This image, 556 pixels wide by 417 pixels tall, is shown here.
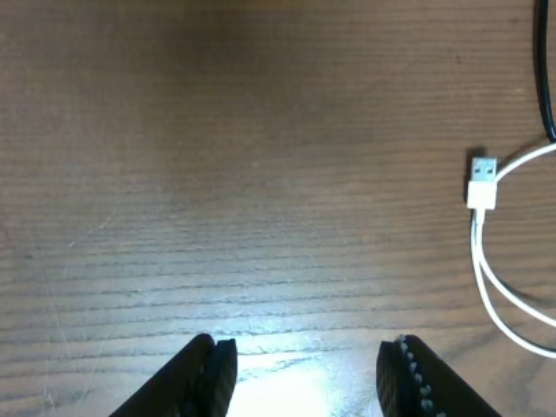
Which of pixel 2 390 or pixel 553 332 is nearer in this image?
pixel 2 390

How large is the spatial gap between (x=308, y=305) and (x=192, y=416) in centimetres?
15.0

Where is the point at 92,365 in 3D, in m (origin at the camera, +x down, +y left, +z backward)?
(0.072, 0.085, -0.211)

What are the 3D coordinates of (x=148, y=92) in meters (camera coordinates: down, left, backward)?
(-0.052, 0.057, -0.203)

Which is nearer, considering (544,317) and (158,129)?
(158,129)

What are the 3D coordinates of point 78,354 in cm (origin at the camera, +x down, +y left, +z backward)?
(6.7, 9.1, -21.0)

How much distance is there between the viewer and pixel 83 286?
20.7 centimetres

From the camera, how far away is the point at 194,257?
8.38 inches

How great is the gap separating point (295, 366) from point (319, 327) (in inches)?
0.91

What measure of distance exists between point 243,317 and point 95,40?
0.143 m

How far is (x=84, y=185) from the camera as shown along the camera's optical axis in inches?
8.00

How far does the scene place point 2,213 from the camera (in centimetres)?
20.0

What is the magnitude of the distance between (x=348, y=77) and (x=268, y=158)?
0.182ft

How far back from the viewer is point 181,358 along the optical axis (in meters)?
0.081

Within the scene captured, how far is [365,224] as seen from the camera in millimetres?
223

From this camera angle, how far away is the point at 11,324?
0.672ft

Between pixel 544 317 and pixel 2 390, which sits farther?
pixel 544 317

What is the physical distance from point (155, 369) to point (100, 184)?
9.0 centimetres

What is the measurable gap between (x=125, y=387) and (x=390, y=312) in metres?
0.134

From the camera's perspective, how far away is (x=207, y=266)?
0.214 m

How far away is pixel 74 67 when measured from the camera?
0.198 metres
